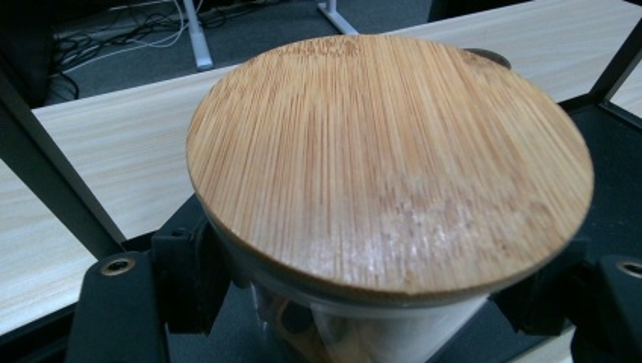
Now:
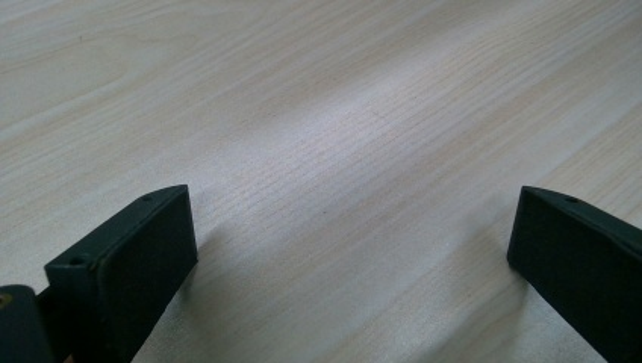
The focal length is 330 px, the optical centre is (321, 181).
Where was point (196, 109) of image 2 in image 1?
out of view
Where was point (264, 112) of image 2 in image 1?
out of view
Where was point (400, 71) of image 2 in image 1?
out of view
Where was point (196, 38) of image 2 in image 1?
out of view
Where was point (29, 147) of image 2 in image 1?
out of view
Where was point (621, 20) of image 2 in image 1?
out of view
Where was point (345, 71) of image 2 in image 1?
out of view
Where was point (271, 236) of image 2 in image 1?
out of view
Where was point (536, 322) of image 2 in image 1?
out of view
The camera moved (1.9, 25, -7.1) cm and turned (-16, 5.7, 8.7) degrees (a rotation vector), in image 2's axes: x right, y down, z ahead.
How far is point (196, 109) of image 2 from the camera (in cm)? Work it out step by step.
Match in image 1: out of view, so can't triangulate
Estimated depth ≈ 12.2 cm
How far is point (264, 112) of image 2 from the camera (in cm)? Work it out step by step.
Match in image 1: out of view, so can't triangulate
Estimated depth ≈ 12.2 cm
